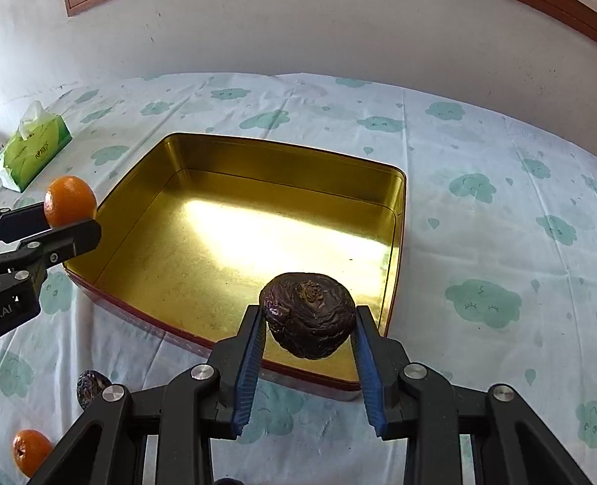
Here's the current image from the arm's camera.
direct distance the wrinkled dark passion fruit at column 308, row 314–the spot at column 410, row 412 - 0.053 meters
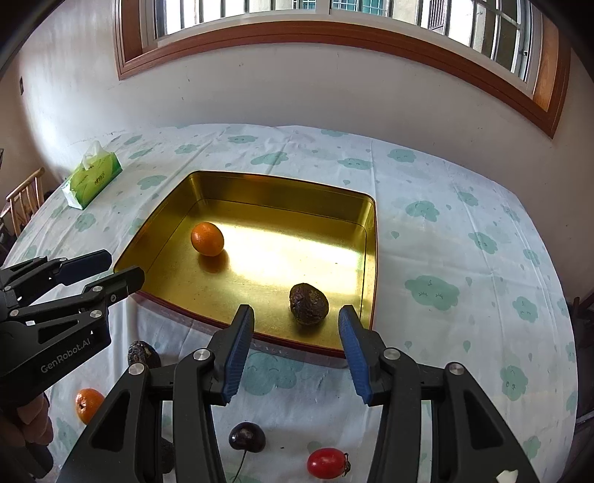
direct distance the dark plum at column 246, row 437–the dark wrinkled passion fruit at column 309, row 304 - 0.118 meters
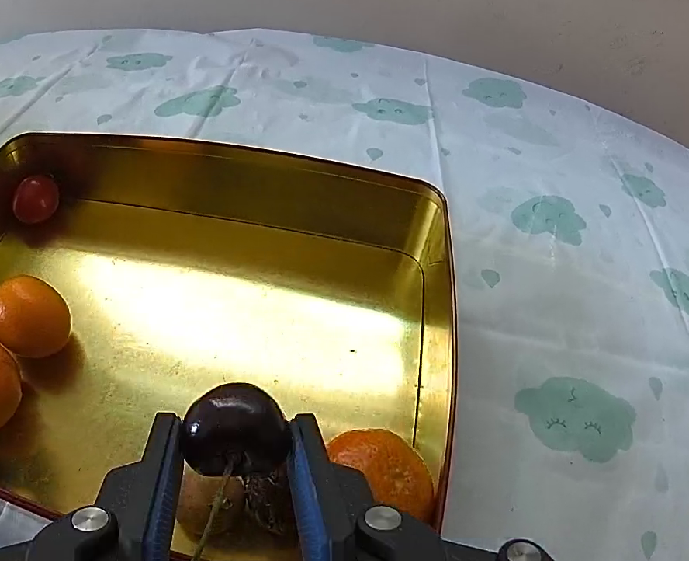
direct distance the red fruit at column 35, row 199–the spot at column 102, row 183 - 0.040 meters
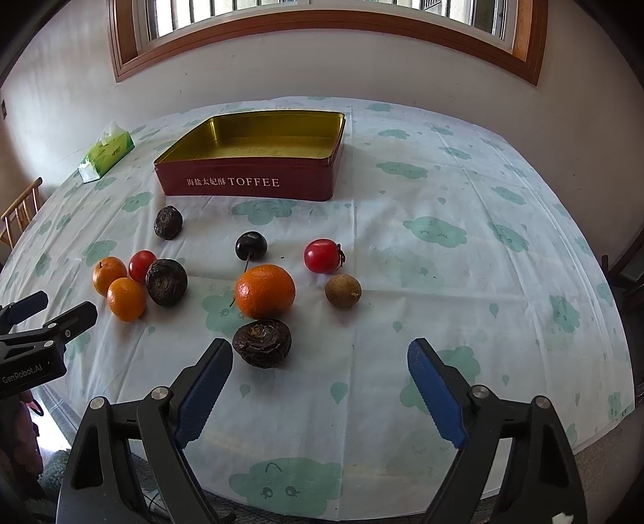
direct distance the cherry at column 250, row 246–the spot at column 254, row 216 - 0.060 meters
